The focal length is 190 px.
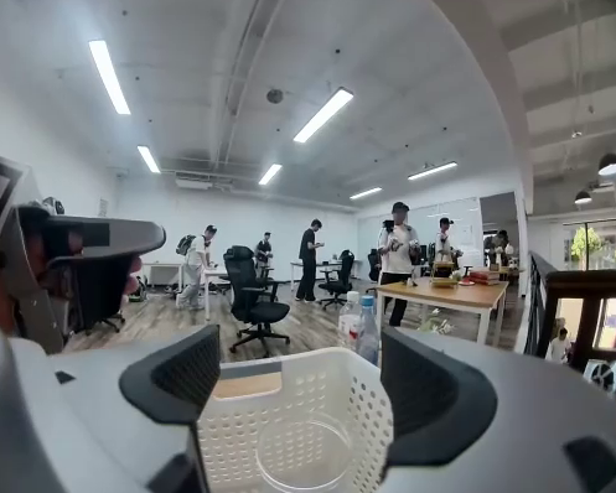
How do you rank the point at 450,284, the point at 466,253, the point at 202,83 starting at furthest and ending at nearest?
the point at 466,253 > the point at 202,83 > the point at 450,284

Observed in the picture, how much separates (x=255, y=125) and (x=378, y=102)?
8.029 ft

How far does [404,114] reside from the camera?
9.948 feet

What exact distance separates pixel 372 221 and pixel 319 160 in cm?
295.0

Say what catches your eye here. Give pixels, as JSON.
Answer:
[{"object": "clear cup", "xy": [300, 460]}]

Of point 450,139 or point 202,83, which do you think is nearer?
point 202,83

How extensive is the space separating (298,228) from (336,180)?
7.605 ft

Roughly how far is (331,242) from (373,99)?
4.777 meters

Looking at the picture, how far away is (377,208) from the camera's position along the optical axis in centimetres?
652.2

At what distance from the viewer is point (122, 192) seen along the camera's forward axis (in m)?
3.790

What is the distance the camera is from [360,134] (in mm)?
3844

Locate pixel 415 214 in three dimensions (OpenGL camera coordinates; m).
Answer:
(3.324, 0.944, -5.356)

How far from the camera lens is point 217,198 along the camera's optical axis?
16.739ft

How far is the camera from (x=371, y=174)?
597.1 cm

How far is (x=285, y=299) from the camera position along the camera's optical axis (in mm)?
4341

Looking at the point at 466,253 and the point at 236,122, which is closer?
the point at 236,122

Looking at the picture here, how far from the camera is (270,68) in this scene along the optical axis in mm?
2024

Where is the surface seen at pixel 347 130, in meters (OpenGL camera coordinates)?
(0.904, 2.545, -3.711)
